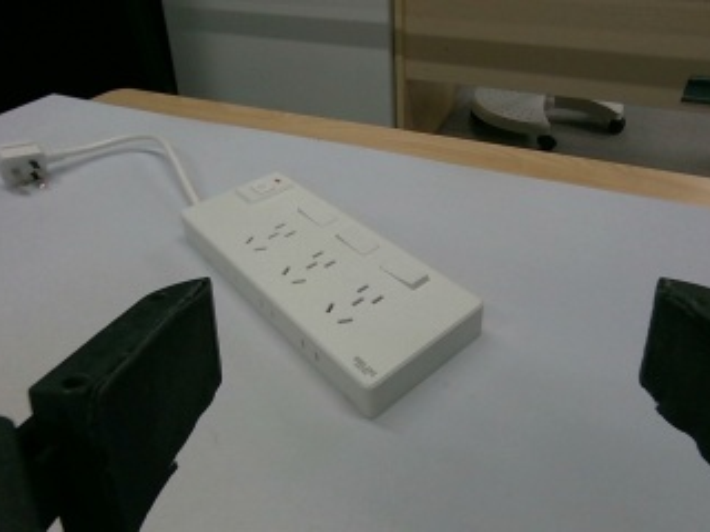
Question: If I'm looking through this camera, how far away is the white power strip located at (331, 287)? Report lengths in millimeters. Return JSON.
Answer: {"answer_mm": 280}

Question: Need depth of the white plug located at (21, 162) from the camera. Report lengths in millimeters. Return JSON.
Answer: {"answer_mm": 441}

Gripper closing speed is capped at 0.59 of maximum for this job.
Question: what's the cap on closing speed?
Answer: 0.59 of maximum

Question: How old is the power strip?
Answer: I can't tell its age from a photo.

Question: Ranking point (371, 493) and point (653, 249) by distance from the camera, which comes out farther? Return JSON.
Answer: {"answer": "point (653, 249)"}

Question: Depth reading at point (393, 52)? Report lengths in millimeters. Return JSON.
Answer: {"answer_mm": 1463}

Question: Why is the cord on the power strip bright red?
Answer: It isn't red, the cord is white.

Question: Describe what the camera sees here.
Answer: A white power strip with its cord and plug lies on a pale tabletop between two dark gripper fingers, with a wheeled chair base on the floor behind.

